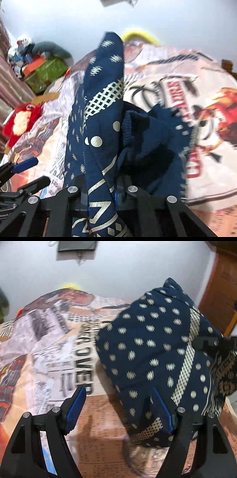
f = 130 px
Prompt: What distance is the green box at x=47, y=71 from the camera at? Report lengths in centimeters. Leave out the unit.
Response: 131.8

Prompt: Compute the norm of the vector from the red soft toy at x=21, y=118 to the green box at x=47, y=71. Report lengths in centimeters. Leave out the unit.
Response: 100.5

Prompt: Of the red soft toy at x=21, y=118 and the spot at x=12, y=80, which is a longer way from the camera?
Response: spot at x=12, y=80

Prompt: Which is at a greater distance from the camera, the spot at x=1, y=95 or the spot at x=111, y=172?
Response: spot at x=1, y=95

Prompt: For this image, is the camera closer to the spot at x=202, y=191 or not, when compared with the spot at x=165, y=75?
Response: Yes.

